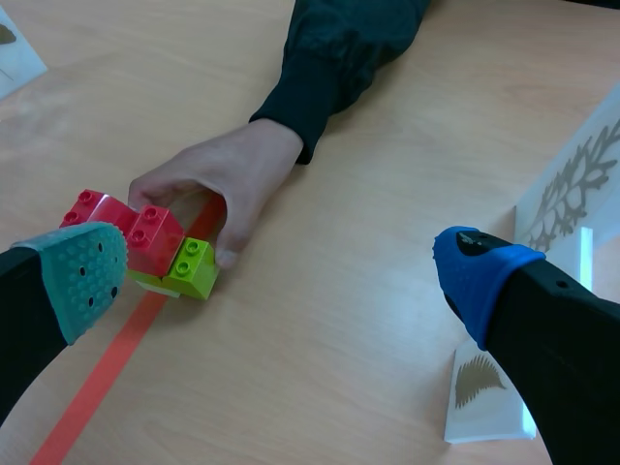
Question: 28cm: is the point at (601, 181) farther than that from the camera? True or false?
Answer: False.

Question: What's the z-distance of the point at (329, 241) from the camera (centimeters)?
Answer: About 33.6cm.

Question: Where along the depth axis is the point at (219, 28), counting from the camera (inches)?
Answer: About 19.7in.

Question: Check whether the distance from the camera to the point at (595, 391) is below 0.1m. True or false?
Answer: True.

